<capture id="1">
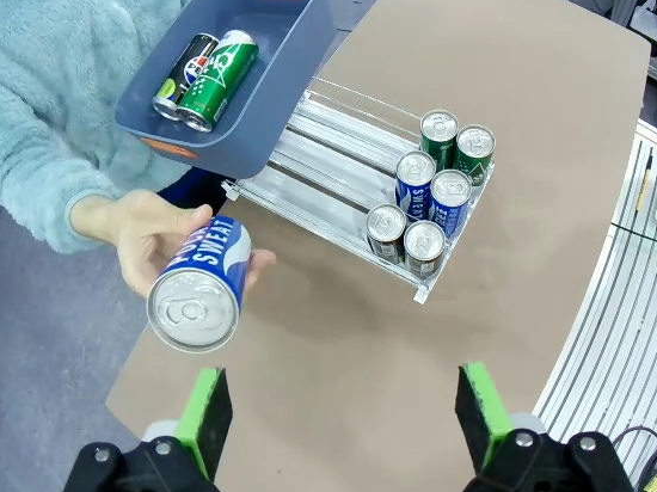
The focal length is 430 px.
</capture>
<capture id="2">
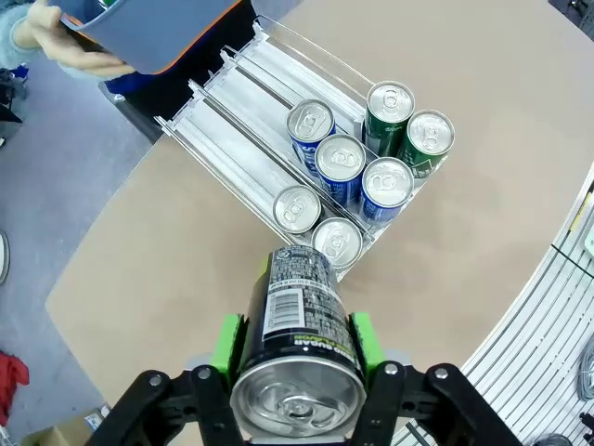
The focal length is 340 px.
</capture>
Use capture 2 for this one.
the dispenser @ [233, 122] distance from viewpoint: 50.6 cm
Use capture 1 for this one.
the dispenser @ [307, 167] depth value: 71.8 cm
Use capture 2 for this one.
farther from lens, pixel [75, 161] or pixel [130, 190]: pixel [75, 161]
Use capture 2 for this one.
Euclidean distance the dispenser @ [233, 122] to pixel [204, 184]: 10.8 cm
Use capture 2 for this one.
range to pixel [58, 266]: 151.8 cm
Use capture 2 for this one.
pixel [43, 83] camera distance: 179.0 cm
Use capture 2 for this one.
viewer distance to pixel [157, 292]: 49.2 cm
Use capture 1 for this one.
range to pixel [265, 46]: 54.0 cm
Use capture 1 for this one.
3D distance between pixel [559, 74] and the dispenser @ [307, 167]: 51.2 cm
